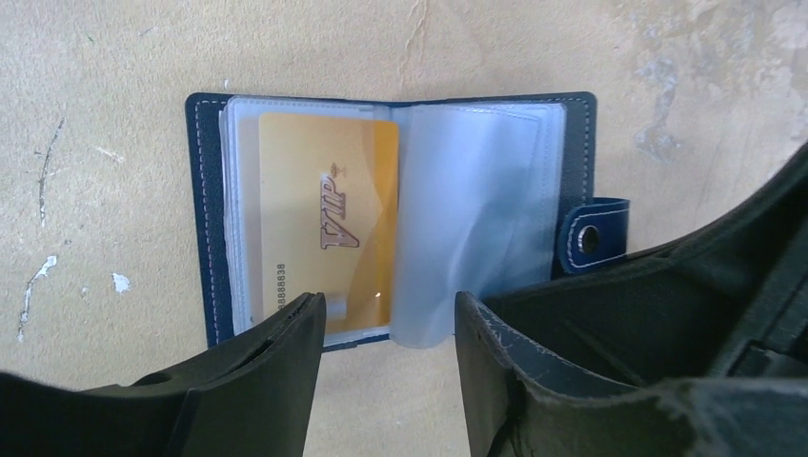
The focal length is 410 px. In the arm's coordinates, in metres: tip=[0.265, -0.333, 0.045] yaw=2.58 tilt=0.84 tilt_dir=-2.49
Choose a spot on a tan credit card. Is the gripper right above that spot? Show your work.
Tan credit card: at (329, 156)
Going straight down, the gripper lands at: (370, 289)
Offset right in the picture ~ -0.017 m
Offset up in the picture ~ 0.053 m
Picture right, in the arm's axes = (cos(yaw), sin(yaw)) = (cos(2.58), sin(2.58)) = (-0.846, 0.533)
Picture up, in the arm's axes = (-sin(yaw), cos(yaw)) = (-0.533, -0.846)
Move = offset right * picture right + offset up * picture up = -0.017 * (-0.846, 0.533) + 0.053 * (-0.533, -0.846) = (-0.014, -0.054) m
Goal = tip + move = (0.265, -0.333) + (-0.014, -0.054) = (0.251, -0.387) m
Distance to move = sqrt((-0.014)**2 + (-0.054)**2) = 0.056 m
Lined up (within 0.02 m)? 0.056 >= 0.02, so no
